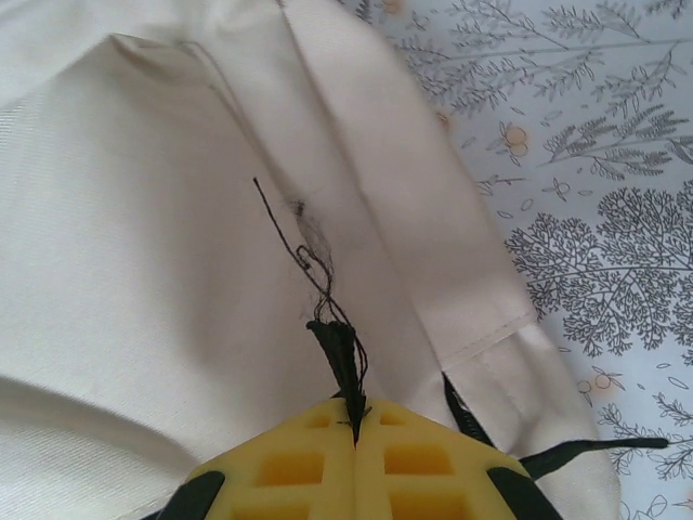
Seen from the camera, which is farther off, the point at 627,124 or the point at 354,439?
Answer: The point at 627,124.
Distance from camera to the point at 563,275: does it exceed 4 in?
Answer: Yes.
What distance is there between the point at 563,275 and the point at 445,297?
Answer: 3.0 in.
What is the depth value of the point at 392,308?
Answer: 6.9 in.
